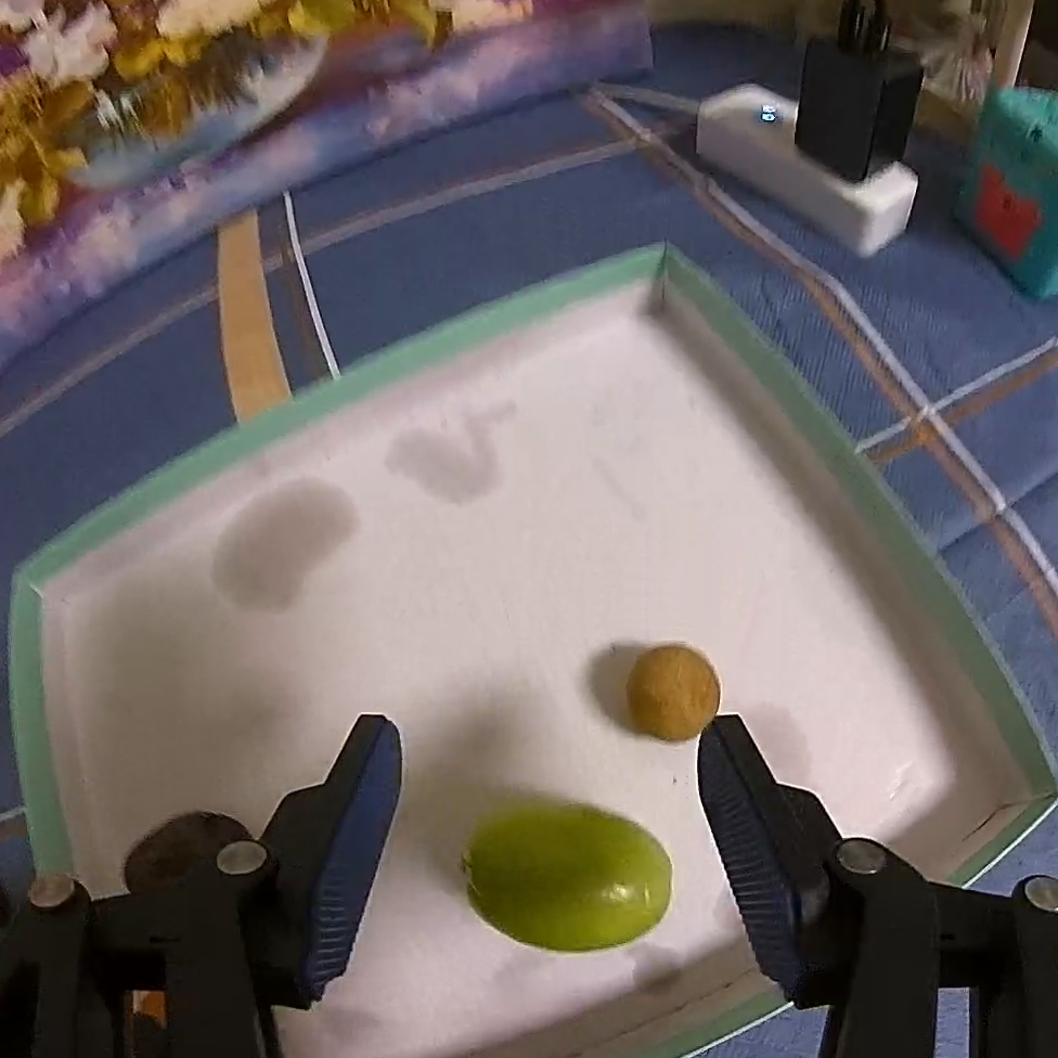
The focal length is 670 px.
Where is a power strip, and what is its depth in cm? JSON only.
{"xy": [802, 169], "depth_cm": 25.3}
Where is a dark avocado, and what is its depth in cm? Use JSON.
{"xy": [182, 848], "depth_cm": 15.2}
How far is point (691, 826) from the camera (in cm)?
17.0
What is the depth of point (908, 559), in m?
0.17
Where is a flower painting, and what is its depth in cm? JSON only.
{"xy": [137, 87], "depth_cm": 24.1}
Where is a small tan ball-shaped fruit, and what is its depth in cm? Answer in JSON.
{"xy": [673, 691], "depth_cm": 16.6}
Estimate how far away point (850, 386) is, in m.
0.23
